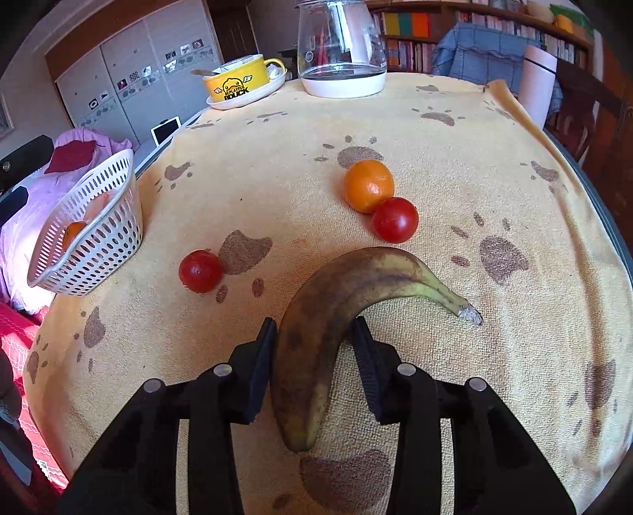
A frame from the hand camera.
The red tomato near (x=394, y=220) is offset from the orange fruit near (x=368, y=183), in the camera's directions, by 1.3 centimetres right, 2.7 centimetres down and 1.2 centimetres back.
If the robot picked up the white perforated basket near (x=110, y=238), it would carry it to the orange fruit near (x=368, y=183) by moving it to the right in the frame.
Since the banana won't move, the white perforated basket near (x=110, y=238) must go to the right in the image to meet it.
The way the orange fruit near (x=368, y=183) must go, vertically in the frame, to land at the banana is down.
